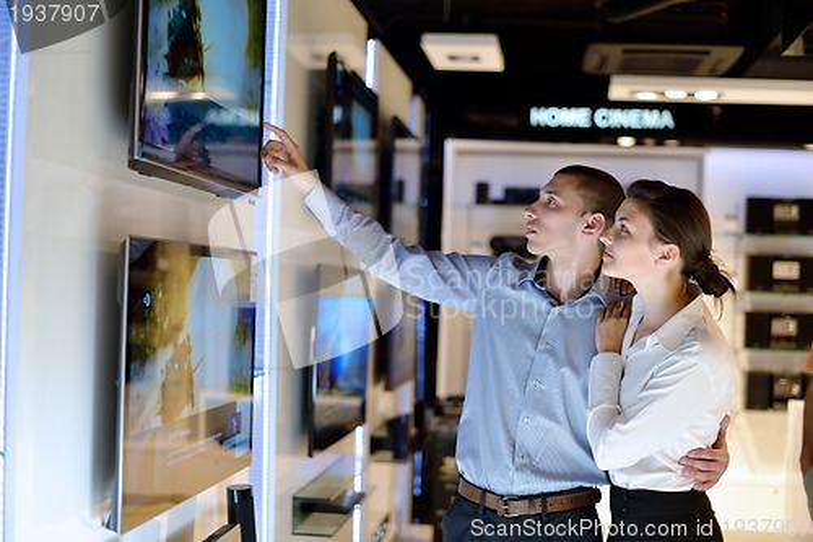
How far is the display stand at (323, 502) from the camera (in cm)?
397.5
